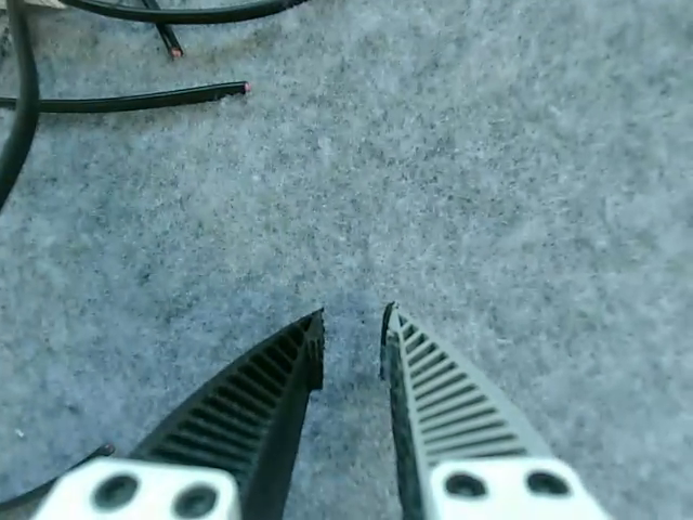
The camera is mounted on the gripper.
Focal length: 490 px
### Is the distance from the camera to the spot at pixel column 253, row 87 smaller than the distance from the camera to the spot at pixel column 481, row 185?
no

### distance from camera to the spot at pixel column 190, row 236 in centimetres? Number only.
18.1

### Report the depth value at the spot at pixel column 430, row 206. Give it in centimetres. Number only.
16.1

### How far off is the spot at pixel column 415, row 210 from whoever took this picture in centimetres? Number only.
16.2

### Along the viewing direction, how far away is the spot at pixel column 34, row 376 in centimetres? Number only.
18.4

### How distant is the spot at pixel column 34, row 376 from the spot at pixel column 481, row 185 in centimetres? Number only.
17.7

